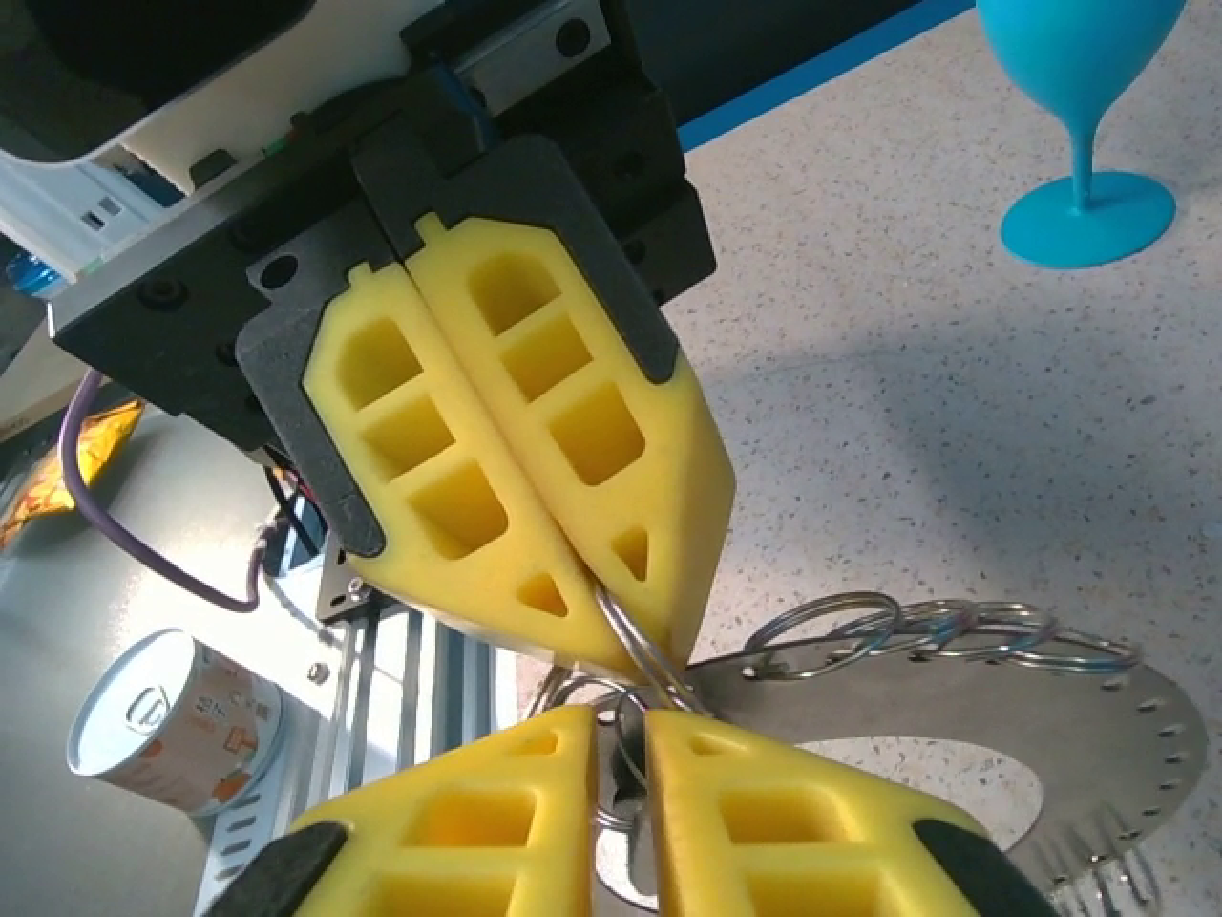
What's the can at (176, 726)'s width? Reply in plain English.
The real width of the can at (176, 726) is roughly 0.094 m.

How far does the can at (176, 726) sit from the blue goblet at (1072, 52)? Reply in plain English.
A straight line from the blue goblet at (1072, 52) to the can at (176, 726) would be 0.480 m long.

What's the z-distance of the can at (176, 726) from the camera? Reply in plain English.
Looking through the camera, the can at (176, 726) is about 0.342 m away.

